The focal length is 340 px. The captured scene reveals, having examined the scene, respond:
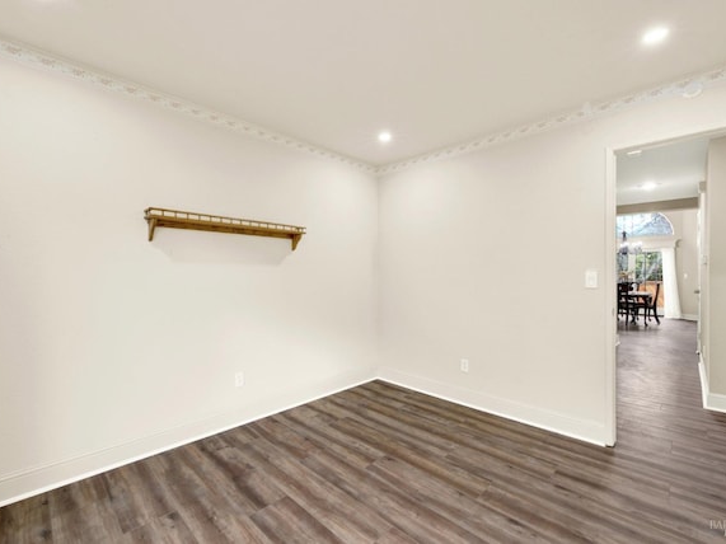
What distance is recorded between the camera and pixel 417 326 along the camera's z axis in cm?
380

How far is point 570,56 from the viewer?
2072 millimetres

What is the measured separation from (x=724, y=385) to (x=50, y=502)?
527 centimetres

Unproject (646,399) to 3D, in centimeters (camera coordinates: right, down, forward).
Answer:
(280, 127, 354)

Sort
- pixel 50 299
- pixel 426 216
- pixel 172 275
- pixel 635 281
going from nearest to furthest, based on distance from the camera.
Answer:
pixel 50 299 → pixel 172 275 → pixel 426 216 → pixel 635 281

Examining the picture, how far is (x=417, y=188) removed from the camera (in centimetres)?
377

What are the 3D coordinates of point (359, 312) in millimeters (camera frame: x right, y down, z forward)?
(-51, 463, 3967)

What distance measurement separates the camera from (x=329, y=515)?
1.83 m

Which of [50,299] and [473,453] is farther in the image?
[473,453]

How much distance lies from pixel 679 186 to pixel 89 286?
301 inches

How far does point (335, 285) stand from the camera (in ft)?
12.1

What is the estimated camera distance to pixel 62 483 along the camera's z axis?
6.55 feet

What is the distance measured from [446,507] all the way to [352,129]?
2.87 m

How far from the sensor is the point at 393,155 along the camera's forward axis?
12.3 feet

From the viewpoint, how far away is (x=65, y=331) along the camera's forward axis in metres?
2.02

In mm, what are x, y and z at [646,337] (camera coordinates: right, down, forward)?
(5251, 1216, 6632)

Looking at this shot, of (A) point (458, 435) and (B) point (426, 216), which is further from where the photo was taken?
(B) point (426, 216)

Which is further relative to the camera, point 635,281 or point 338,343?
point 635,281

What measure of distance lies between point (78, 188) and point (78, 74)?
2.36 ft

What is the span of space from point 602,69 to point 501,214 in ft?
4.03

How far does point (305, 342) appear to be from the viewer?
339 centimetres

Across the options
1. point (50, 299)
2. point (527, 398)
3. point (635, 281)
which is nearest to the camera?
point (50, 299)

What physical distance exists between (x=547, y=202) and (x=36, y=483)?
3992mm
